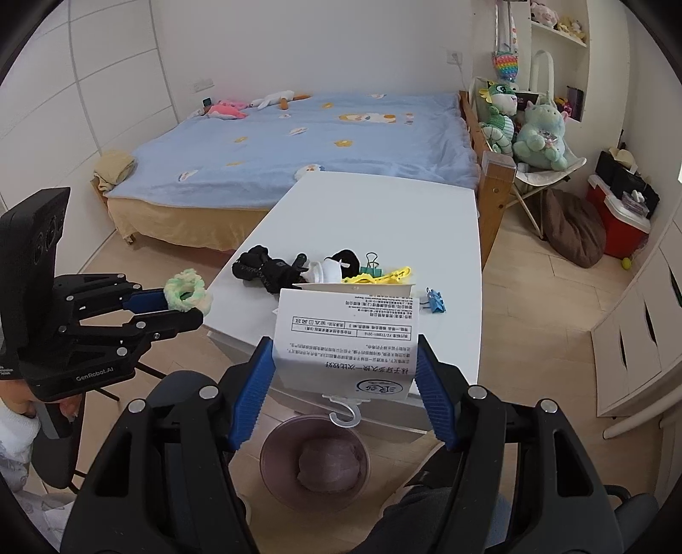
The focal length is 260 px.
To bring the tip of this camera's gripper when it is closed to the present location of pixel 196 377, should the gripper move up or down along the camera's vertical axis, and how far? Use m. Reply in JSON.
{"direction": "down", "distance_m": 0.115}

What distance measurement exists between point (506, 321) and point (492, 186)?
1.785ft

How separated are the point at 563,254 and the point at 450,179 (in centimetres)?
89.5

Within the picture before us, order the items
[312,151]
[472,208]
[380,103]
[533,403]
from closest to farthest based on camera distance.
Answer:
1. [472,208]
2. [533,403]
3. [312,151]
4. [380,103]

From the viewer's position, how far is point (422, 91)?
3.861 feet

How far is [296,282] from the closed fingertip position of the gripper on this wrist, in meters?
0.189

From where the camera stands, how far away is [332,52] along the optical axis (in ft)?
3.788

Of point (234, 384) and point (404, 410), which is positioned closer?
point (234, 384)

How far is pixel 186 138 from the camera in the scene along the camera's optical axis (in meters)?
1.171

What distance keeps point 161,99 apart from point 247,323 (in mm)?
2509

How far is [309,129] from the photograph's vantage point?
99.9 cm

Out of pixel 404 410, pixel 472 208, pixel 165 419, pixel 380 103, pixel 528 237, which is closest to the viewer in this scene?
pixel 165 419

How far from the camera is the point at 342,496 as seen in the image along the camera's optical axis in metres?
0.425

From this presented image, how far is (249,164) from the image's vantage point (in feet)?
2.467

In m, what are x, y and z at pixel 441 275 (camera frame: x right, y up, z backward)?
(0.123, 0.001, -0.306)

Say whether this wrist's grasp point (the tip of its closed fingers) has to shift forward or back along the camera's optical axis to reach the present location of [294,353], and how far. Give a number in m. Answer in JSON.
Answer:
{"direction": "back", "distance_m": 0.020}

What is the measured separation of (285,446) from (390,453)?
270 mm

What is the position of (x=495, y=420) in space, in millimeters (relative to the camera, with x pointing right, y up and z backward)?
(45, -42, -58)

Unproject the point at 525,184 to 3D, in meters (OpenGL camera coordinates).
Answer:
(0.807, 0.403, -0.889)

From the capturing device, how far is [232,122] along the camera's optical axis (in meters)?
1.331

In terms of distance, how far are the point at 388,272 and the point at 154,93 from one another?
2550 mm

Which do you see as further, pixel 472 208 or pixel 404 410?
pixel 472 208

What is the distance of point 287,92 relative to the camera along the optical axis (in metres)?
1.407

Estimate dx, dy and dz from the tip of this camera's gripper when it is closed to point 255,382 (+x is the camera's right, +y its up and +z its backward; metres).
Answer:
(-0.032, -0.002, 0.042)

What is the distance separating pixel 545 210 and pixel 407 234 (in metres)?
1.116

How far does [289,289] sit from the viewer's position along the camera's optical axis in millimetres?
119
